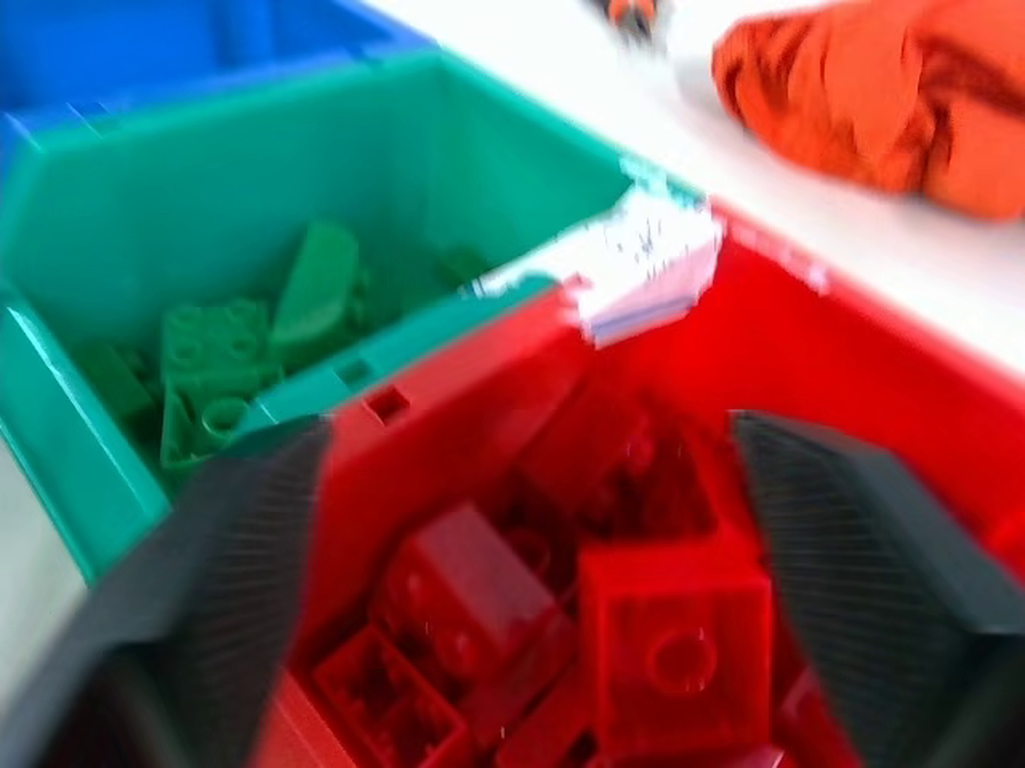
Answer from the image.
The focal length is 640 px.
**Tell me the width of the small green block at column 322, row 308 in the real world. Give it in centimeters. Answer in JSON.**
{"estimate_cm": 2.6}

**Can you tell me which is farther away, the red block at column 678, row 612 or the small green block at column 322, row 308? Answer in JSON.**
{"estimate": "small green block"}

